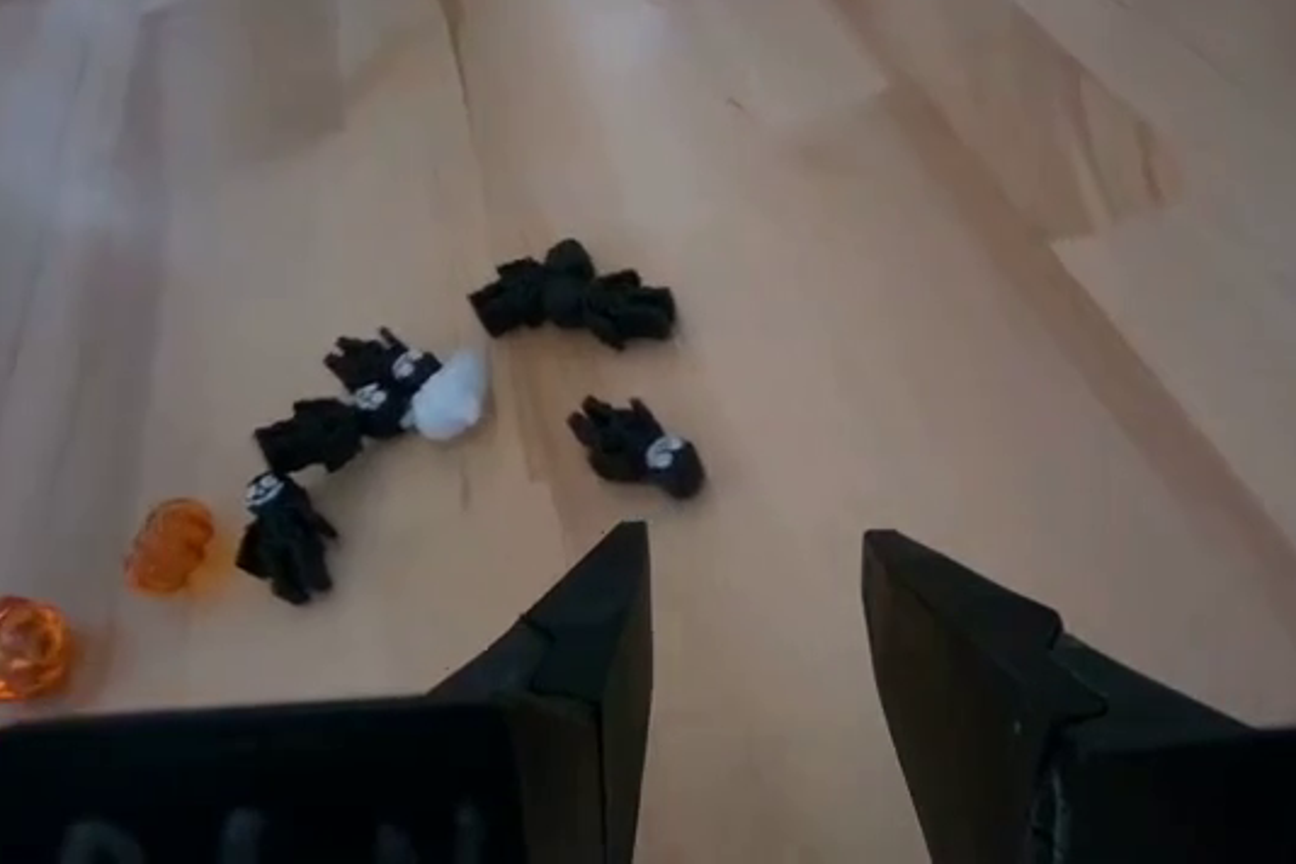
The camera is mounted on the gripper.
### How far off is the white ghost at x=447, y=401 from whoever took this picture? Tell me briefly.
The camera is 192 mm from the white ghost at x=447, y=401.

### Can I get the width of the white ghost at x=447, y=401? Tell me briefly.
About 15 mm across.

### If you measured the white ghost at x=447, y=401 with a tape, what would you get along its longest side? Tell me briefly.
I make the white ghost at x=447, y=401 about 23 mm.

